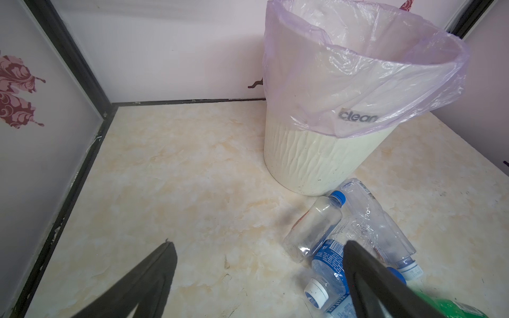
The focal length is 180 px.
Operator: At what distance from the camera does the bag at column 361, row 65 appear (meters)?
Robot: 0.180
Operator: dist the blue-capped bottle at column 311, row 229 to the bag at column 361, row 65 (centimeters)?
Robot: 25.1
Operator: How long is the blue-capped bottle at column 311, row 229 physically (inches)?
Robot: 6.5
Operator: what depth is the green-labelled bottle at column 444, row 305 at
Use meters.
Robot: 0.269
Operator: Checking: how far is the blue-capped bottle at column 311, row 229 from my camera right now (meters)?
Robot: 0.316
